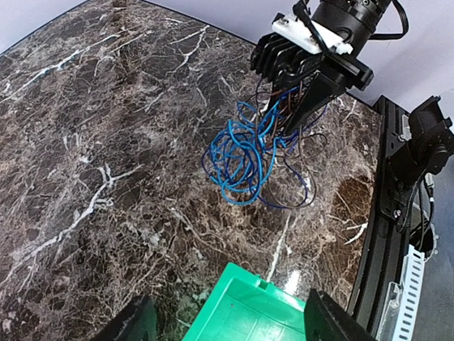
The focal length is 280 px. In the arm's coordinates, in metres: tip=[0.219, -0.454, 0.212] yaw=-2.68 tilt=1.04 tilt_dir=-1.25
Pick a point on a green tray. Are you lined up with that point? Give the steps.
Green tray: at (248, 317)
Going straight down, the gripper lands at: (194, 319)
Error right in the image ≈ 0.065 m
Error up in the image ≈ 0.005 m
Image right, in the arm's axes = (cos(yaw), sin(yaw)) = (cos(-2.68), sin(-2.68)) = (-0.895, -0.445)
Image up, in the arm's axes = (-sin(yaw), cos(yaw)) = (0.445, -0.895)
Move = error right × image right + error up × image up = 0.065 × (-0.895, -0.445) + 0.005 × (0.445, -0.895) = (-0.056, -0.033) m
New position = tip + move = (0.219, -0.454) + (-0.056, -0.033) = (0.163, -0.487) m
Distance to move = √((-0.056)² + (-0.033)²) = 0.065 m
Lined up (within 0.02 m)? 0.065 ≥ 0.02, so no
